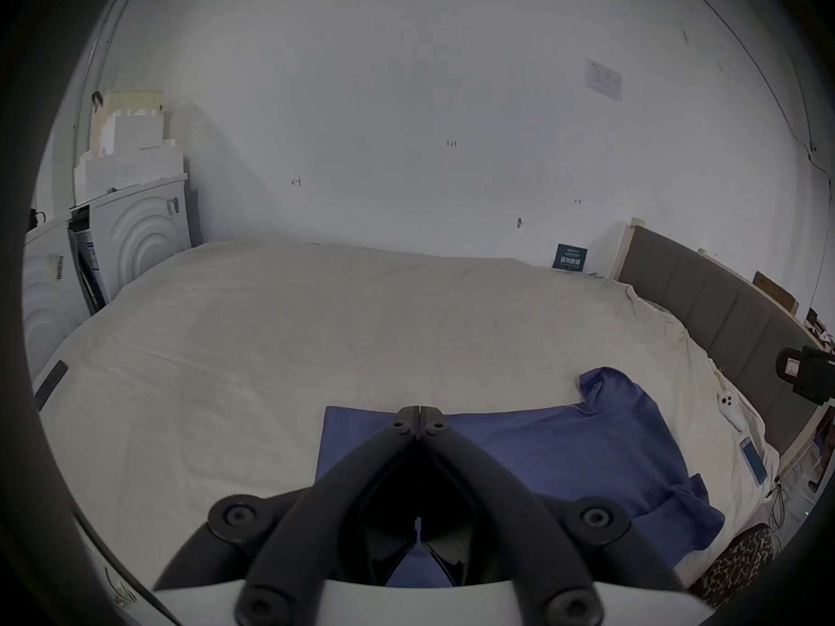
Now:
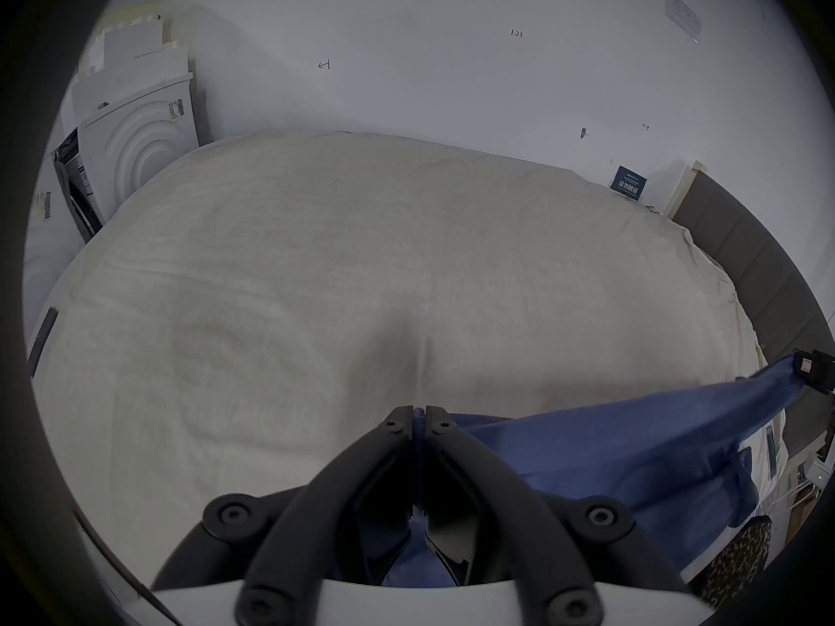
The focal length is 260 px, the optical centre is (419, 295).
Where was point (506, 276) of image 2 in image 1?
[422, 369]
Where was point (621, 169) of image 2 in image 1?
[561, 247]
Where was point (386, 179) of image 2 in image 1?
[340, 294]
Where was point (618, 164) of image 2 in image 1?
[557, 243]
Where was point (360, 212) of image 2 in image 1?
[315, 324]
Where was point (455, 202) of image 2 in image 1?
[392, 311]
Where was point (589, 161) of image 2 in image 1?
[528, 247]
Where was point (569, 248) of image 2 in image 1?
[487, 338]
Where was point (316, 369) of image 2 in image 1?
[277, 435]
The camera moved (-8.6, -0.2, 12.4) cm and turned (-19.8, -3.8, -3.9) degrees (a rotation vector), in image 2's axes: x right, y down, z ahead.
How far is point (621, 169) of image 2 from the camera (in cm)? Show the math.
Match in image 1: (561, 247)
Lens distortion: too large to triangulate
Estimated depth ≈ 78.7 cm
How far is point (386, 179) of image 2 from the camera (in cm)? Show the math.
Match in image 1: (340, 294)
Lens distortion: small
Corrected for the turn = (340, 294) rotated by (19.8, 3.8, 3.9) degrees = (357, 196)
Shift in x = 357 - 386 = -29 px
Pixels from centre = 357 - 419 = -62 px
Depth = (focal length · move right - pixels from centre · move ahead) / shift = (260 · (-8.6) - (-62) · 12.4) / (-29) = (-2236 - (-768.8)) / (-29) = -1467.2 / (-29) = 50.6 cm
